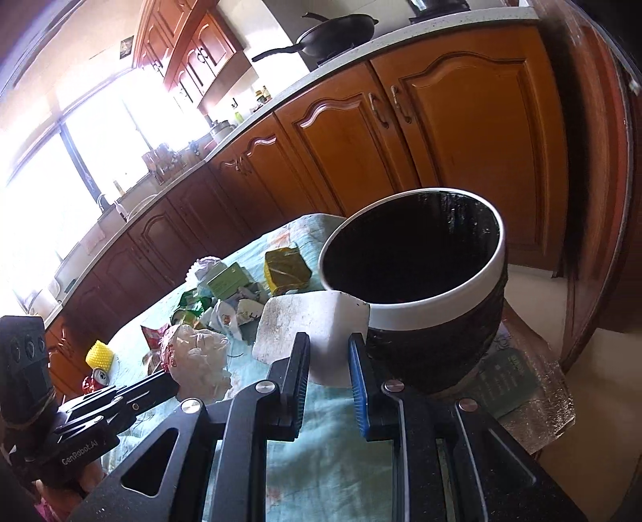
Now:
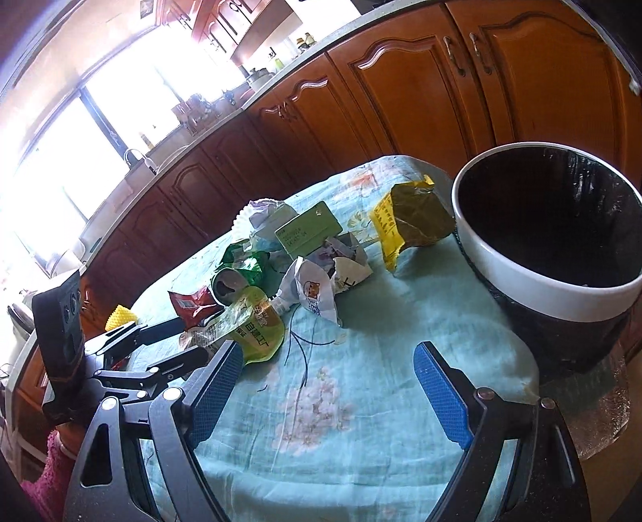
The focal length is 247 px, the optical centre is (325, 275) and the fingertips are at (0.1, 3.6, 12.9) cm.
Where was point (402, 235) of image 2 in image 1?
[277, 283]
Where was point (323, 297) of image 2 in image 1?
[232, 324]
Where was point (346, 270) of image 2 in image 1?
[249, 307]
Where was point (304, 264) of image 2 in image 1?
[221, 304]
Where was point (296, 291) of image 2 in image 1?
[219, 321]
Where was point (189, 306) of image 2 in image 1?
[156, 337]
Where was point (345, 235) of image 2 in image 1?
[254, 284]
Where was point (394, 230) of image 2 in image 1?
[270, 280]
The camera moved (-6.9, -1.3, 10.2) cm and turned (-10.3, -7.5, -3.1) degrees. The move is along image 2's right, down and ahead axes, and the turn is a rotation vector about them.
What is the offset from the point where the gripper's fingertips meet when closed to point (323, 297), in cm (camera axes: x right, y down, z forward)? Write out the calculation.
In image 1: (232, 324)
Lens distortion: too large to triangulate
Depth by eye ≈ 17.4 cm
Right of the camera = (x − centre x) × depth / focal length = (323 − 325) × 17.4 / 247 = -0.1 cm
Down from the camera = (y − centre y) × depth / focal length = (297 − 275) × 17.4 / 247 = 1.5 cm
Offset = (right, down, depth) − fingertips = (-0.1, 1.5, 17.4) − (0.1, 3.6, 12.9) = (-0.2, -2.1, 4.5) cm
Would closing now pinch that exact spot? no
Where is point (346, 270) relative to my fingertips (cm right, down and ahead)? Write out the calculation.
In image 1: (249, 307)
Lens distortion: small
With the camera's turn undone = (249, 307) rotated by (10.3, 7.5, 3.1) degrees = (283, 259)
Shift in x = 283 − 346 = -63 px
Pixels from centre = 283 − 325 = -42 px
Depth = (focal length × move right − pixels from centre × move ahead) / shift = (247 × (-6.9) − (-42) × 10.2) / (-63) = (-1704.3 − (-428.4)) / (-63) = -1275.9 / (-63) = 20.3 cm
Right of the camera = (x − centre x) × depth / focal length = (346 − 325) × 20.3 / 247 = 1.7 cm
Down from the camera = (y − centre y) × depth / focal length = (270 − 275) × 20.3 / 247 = -0.4 cm
Offset = (right, down, depth) − fingertips = (1.7, -0.4, 20.3) − (0.1, 3.6, 12.9) = (1.6, -4.0, 7.4) cm
Would closing now pinch that exact spot? no
